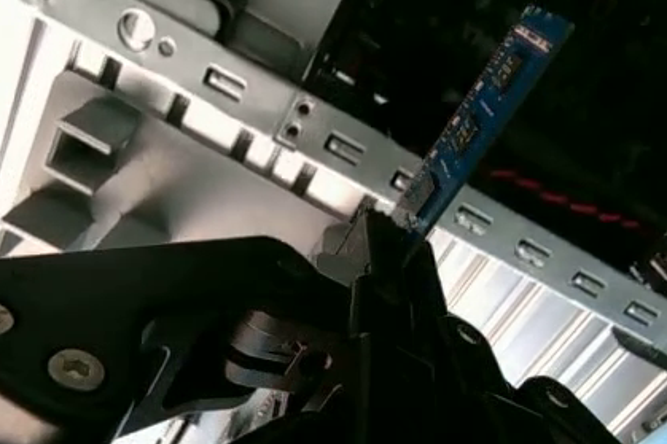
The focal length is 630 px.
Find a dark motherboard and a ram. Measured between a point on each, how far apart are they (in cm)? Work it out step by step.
Dark motherboard: at (634, 18), depth ≈ 30.2 cm
Ram: at (484, 110), depth ≈ 14.2 cm
Gap across the image ≈ 14.4 cm
Depth gap = 30.2 - 14.2 = 16.0 cm
Total distance = sqrt(gap across the image^2 + depth gap^2) = sqrt(14.4^2 + 16.0^2) = 21.5 cm
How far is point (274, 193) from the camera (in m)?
0.366
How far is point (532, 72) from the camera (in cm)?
13.2
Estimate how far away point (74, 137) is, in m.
0.332
